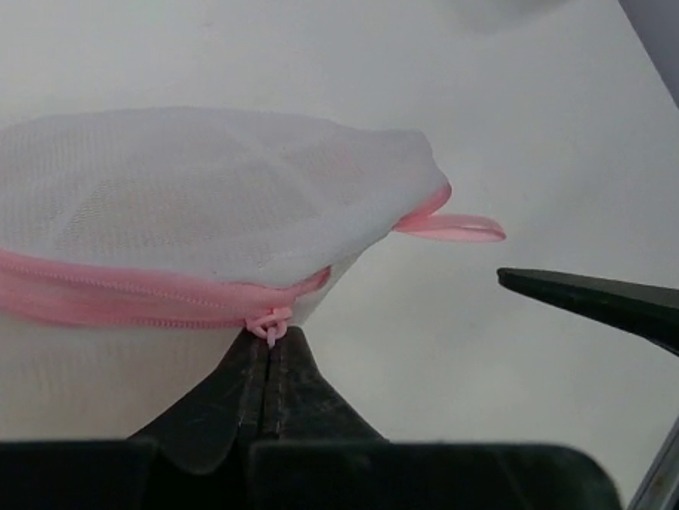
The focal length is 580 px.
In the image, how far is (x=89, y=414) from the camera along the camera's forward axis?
0.834 ft

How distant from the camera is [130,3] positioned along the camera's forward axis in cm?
31.8

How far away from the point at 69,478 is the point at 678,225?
26.08 inches

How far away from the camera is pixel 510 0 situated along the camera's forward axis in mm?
522

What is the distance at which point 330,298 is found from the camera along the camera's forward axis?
1.144 feet

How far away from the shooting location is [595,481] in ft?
0.111

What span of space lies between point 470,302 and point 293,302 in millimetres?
294

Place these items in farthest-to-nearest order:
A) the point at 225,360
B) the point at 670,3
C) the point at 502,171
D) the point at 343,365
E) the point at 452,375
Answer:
the point at 670,3 > the point at 502,171 > the point at 452,375 > the point at 343,365 > the point at 225,360

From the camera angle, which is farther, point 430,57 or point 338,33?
point 430,57

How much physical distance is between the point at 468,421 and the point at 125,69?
301 mm

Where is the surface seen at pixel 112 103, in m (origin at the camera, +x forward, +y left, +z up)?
(0.300, 0.120, 0.080)

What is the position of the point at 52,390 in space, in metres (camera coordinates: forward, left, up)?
(0.246, 0.127, -0.060)

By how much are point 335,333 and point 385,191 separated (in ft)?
0.607

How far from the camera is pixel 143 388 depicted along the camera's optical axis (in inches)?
10.51

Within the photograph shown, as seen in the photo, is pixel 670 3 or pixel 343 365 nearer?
pixel 343 365

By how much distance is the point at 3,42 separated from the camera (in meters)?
0.275

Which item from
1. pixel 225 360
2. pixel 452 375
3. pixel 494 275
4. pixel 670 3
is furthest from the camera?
pixel 670 3

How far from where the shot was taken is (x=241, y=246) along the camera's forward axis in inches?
6.16

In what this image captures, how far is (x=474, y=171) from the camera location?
1.462 feet

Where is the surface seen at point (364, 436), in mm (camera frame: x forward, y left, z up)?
(77, -3, -24)

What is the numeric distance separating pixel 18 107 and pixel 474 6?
14.61 inches

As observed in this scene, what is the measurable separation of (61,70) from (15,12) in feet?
0.115
